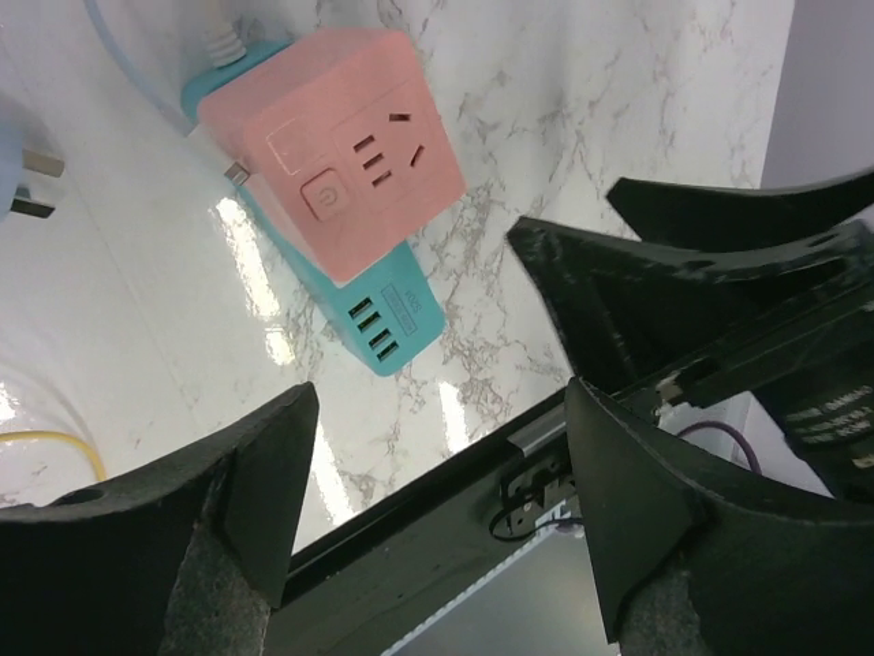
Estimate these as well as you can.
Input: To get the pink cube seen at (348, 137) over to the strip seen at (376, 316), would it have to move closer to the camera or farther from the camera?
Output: farther
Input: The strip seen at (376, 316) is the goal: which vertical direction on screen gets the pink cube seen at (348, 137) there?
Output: down
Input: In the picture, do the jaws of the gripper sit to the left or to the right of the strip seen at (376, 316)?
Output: right
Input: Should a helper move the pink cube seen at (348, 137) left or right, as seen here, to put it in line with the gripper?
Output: right
